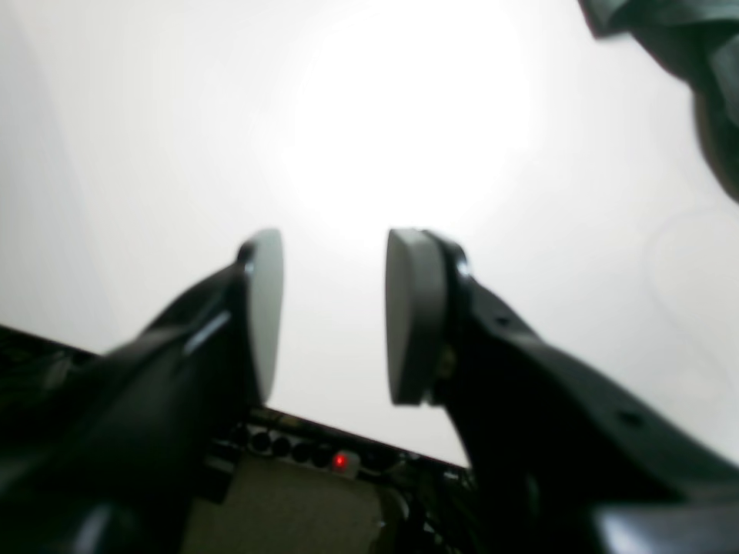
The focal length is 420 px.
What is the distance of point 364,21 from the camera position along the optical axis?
27.1 cm

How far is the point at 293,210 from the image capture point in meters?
0.237

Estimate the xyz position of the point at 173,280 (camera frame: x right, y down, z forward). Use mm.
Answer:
(-107, 2, 221)

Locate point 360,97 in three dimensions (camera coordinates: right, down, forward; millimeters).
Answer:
(-6, -110, 258)

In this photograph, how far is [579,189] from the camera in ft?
0.841

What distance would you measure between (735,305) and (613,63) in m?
0.165

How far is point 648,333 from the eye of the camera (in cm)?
23.9

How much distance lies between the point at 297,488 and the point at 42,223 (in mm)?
817

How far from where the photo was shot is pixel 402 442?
21.2cm

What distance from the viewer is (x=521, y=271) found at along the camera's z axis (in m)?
0.241

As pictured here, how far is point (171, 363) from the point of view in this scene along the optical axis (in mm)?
68

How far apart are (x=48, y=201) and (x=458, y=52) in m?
0.263

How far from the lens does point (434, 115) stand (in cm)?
26.0

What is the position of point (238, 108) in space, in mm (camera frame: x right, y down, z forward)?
(-80, -102, 249)

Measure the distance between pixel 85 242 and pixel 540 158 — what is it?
267 mm

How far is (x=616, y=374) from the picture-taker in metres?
0.232

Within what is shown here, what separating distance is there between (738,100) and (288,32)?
28.3 cm

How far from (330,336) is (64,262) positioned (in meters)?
0.152
